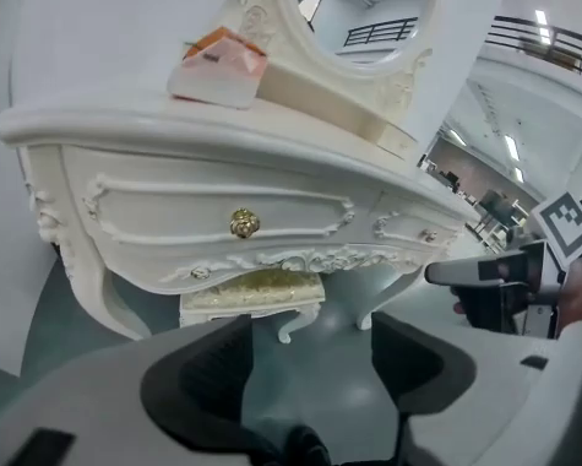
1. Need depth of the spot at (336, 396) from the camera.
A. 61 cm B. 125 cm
A. 61 cm
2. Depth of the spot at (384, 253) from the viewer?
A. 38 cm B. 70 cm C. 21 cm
A. 38 cm
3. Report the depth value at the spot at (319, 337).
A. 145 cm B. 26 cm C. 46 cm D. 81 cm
D. 81 cm
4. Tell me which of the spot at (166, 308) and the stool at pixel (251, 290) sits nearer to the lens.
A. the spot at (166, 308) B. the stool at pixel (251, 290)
B. the stool at pixel (251, 290)
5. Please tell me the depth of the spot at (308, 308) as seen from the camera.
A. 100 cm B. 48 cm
B. 48 cm
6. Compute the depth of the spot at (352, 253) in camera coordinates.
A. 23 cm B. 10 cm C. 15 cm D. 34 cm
D. 34 cm
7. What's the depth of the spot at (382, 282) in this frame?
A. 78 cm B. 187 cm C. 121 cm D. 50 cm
C. 121 cm
